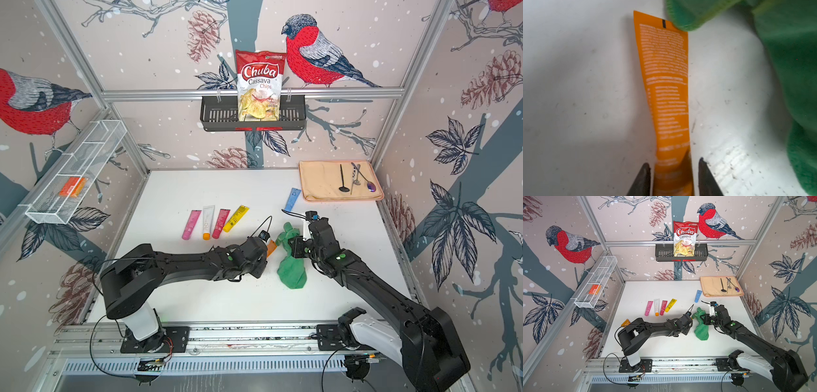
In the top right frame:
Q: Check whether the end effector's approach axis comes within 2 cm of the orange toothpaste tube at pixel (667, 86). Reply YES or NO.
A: NO
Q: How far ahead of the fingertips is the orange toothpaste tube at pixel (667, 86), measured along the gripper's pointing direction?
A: The orange toothpaste tube at pixel (667, 86): 29 mm.
